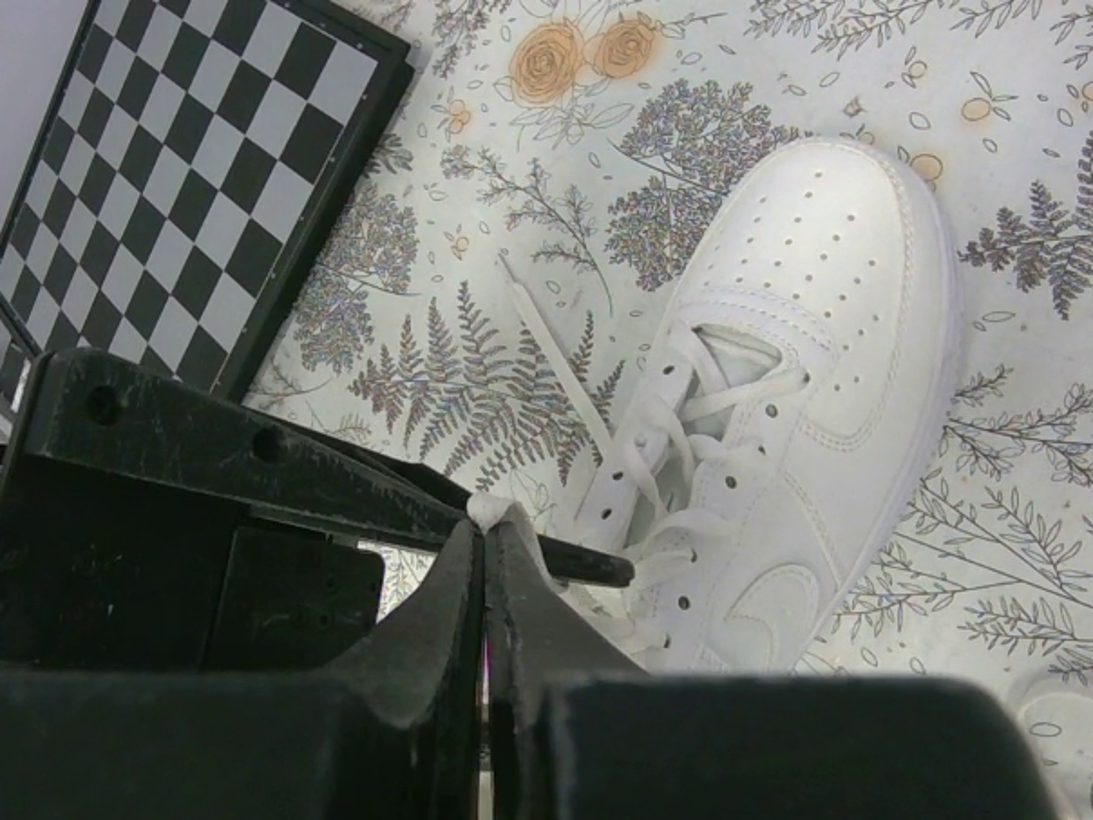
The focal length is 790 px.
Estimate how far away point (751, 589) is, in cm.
23.1
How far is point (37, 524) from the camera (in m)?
0.149
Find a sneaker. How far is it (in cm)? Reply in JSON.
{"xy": [768, 451], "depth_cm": 23.3}
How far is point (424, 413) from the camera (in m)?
0.396
